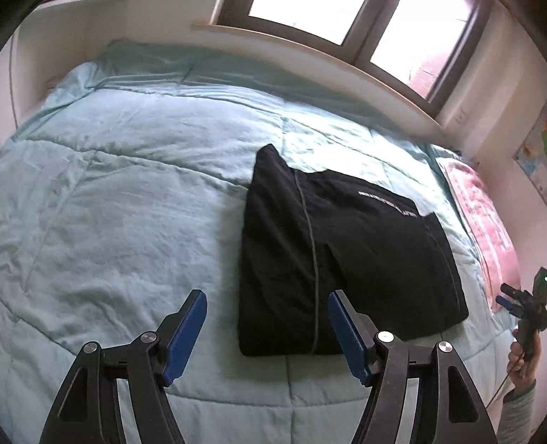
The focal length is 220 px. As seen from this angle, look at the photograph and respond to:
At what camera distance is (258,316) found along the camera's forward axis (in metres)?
0.20

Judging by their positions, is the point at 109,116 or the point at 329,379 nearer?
the point at 329,379

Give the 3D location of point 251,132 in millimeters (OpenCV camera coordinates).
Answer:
(-52, -213, 488)

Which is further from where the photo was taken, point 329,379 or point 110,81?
point 110,81

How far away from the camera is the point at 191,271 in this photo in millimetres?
251

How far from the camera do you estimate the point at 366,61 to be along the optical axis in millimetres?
747

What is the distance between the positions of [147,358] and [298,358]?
0.21 meters

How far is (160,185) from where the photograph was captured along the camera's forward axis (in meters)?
0.31

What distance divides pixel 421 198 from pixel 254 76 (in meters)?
0.73

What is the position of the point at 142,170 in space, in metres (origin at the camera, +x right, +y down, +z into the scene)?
(-0.218, -0.089, 0.315)

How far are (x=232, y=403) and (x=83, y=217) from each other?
0.31m

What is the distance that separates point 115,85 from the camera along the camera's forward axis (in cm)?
46.6

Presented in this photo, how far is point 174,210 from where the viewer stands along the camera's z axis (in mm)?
294

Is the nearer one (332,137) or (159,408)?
(159,408)

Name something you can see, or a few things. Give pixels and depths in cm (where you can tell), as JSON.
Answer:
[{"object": "quilted light-teal bedspread", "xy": [108, 213], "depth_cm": 25.0}, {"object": "folded black fabric garment", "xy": [341, 255]}]

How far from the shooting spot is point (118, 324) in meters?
0.18

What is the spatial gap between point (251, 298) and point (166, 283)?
0.10 meters

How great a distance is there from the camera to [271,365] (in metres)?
0.21
